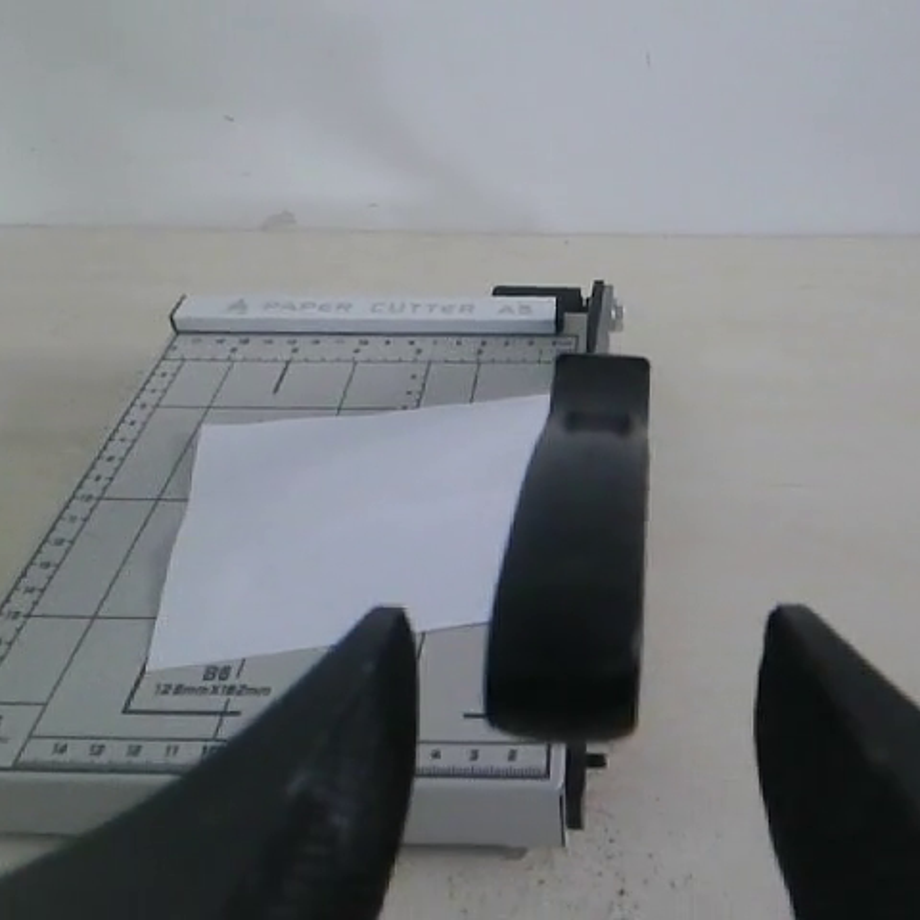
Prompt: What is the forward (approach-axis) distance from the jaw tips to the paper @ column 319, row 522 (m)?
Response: Approx. 0.186 metres.

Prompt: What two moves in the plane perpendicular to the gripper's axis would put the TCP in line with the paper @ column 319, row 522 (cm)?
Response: Left: 9.0 centimetres / down: 7.1 centimetres.

